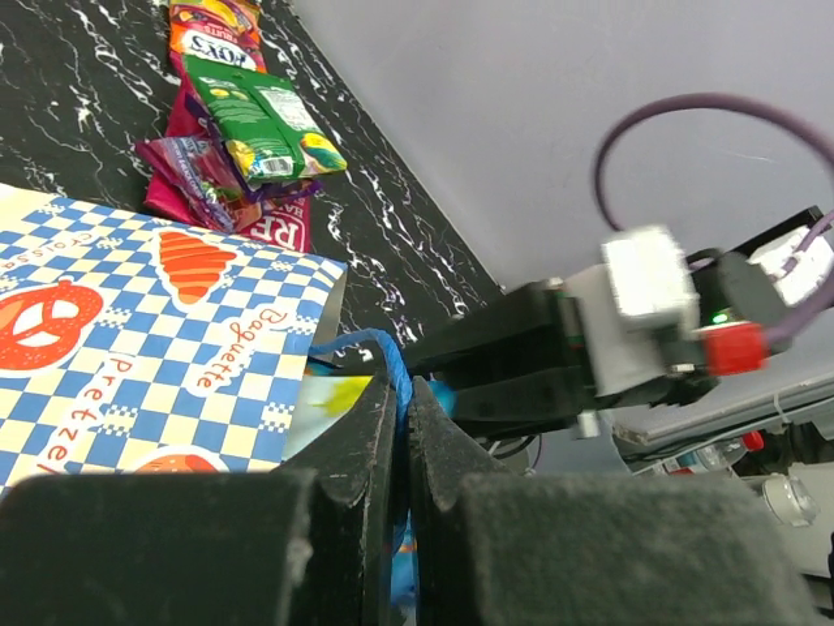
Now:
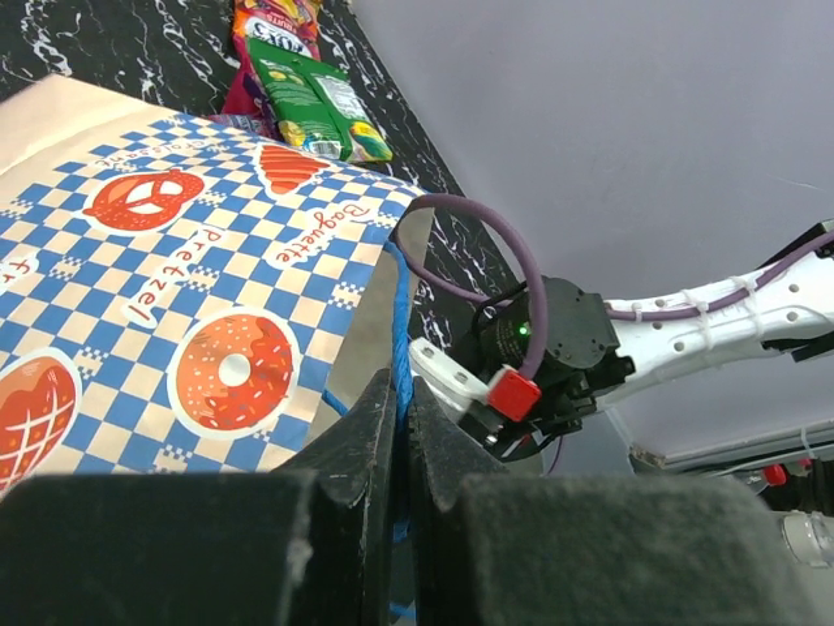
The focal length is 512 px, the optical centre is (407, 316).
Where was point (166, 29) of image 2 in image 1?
[98, 51]
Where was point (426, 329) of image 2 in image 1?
[400, 335]
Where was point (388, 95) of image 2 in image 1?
[340, 97]
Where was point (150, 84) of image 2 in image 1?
[86, 112]
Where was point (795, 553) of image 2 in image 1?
[777, 514]
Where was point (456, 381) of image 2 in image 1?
hidden
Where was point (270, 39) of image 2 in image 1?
[210, 52]
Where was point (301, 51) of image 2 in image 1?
[244, 62]
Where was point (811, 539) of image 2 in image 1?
[791, 500]
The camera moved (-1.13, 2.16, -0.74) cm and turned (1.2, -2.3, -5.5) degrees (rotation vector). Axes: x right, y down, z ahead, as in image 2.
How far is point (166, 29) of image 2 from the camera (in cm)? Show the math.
Match in image 1: (98, 51)
Lens distortion: small
With the camera's turn undone = (98, 51) rotated by (-1.2, 2.3, 5.5) degrees = (154, 44)
Shift in y = 44 - 29 = 15 px
Pixels from centre = 44 - 316 = -272 px
Depth = (focal length * move down - pixels from centre * move ahead) / shift = (512 * 2.16 - (-272) * (-0.74)) / 15 = (1105.92 - 201.28) / 15 = 904.64 / 15 = 60.3 cm
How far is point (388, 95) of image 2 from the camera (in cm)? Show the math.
Match in image 1: (340, 97)
Lens distortion: small
With the camera's turn undone = (340, 97) rotated by (-1.2, 2.3, 5.5) degrees = (382, 106)
Shift in y = 106 - 95 = 11 px
Pixels from centre = 106 - 316 = -210 px
Depth = (focal length * move down - pixels from centre * move ahead) / shift = (512 * 2.16 - (-210) * (-0.74)) / 11 = (1105.92 - 155.4) / 11 = 950.52 / 11 = 86.4 cm
